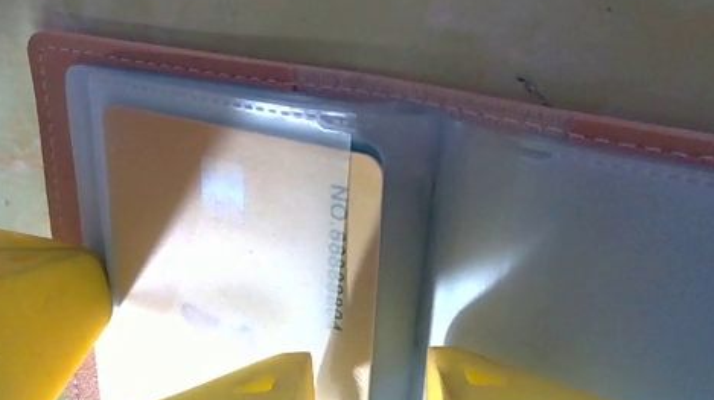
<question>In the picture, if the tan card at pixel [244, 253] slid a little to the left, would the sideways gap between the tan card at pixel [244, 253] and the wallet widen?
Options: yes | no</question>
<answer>yes</answer>
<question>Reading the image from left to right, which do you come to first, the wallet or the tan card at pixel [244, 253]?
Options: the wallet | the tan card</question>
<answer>the tan card</answer>
